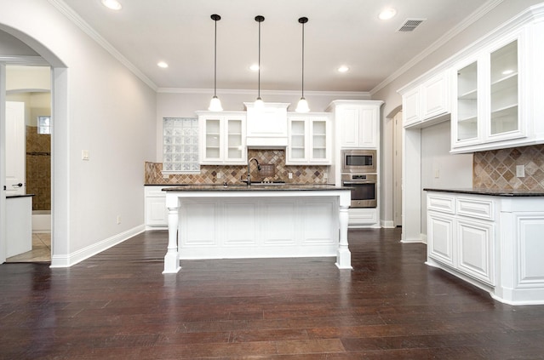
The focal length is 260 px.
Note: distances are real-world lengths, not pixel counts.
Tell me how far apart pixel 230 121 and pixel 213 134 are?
45 cm

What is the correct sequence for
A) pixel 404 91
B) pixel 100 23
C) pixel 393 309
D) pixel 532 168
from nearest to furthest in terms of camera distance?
pixel 393 309 → pixel 532 168 → pixel 100 23 → pixel 404 91

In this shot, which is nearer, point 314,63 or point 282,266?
point 282,266

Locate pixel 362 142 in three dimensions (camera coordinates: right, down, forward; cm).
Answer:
(180, -75, 518)

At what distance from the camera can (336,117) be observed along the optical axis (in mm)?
5192

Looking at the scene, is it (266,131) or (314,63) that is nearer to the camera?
(314,63)

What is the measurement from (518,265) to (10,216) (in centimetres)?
545

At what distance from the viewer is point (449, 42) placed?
3503mm

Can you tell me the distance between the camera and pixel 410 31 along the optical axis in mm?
3422

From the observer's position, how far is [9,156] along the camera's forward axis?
4426 millimetres

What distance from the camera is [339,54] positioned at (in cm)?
406

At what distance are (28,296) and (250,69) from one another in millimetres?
4148

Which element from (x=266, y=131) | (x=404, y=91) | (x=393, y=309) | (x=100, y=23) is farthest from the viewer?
(x=266, y=131)

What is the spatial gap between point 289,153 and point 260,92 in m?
1.50

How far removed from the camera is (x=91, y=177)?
3.38 meters

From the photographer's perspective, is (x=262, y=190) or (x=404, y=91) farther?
(x=404, y=91)

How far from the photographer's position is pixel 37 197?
17.2 feet

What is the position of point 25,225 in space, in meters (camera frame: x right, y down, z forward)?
(-3.35, 0.62, 3.51)

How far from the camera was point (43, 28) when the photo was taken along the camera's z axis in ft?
8.54

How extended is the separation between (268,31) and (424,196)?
11.0 ft

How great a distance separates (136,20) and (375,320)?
4000 mm

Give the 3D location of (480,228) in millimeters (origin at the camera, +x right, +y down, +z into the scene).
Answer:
(1842, 429, 2292)

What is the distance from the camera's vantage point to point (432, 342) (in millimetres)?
1617
